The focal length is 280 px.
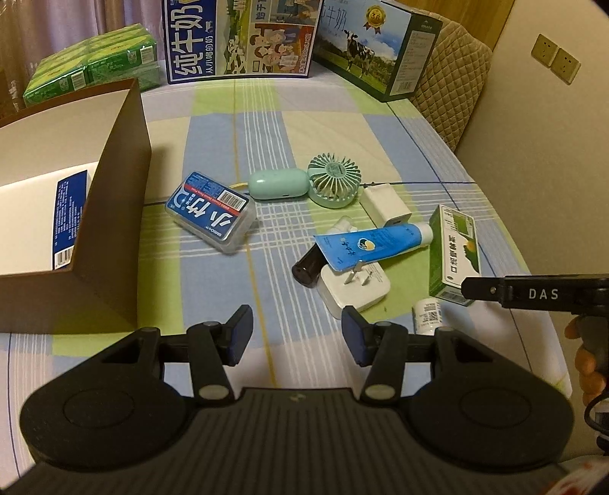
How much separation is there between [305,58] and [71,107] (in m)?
0.43

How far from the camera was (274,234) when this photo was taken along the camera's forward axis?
302 millimetres

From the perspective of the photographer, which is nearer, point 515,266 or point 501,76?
point 515,266

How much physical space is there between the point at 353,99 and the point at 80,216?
0.49 m

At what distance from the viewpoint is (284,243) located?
0.30 meters

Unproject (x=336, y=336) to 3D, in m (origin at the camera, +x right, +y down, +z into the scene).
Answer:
(0.035, 0.086, 0.248)

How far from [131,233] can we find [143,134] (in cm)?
13.5

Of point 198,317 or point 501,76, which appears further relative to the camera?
point 501,76

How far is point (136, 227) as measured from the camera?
26.2cm

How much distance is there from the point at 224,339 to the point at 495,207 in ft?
3.38

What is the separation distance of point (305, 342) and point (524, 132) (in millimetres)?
918

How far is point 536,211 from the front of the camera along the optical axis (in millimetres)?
658

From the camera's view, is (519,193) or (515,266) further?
(519,193)

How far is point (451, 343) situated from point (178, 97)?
20.52 inches

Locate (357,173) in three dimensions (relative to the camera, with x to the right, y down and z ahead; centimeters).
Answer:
(7.0, -8.1, 32.2)

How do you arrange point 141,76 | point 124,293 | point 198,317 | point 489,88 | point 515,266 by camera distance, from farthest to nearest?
1. point 489,88
2. point 141,76
3. point 515,266
4. point 198,317
5. point 124,293

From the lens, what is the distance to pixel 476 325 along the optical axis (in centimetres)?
26.9

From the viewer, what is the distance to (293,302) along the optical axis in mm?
261

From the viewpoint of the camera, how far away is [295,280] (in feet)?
0.90

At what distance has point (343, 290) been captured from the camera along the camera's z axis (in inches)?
9.61

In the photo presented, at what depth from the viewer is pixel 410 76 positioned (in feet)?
1.58

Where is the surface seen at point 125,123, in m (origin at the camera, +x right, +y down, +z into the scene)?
(-0.166, -0.114, 0.219)

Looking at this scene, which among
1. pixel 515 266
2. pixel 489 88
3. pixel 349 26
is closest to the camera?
pixel 515 266
